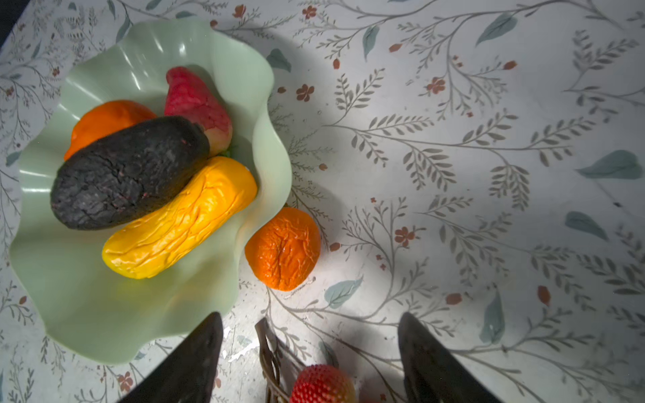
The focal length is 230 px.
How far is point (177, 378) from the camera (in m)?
0.063
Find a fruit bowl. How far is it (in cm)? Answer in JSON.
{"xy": [104, 312], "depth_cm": 16.1}
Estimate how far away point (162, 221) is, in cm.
15.7
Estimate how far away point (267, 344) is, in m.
0.167
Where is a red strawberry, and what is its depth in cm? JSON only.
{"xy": [323, 385], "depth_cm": 12.5}
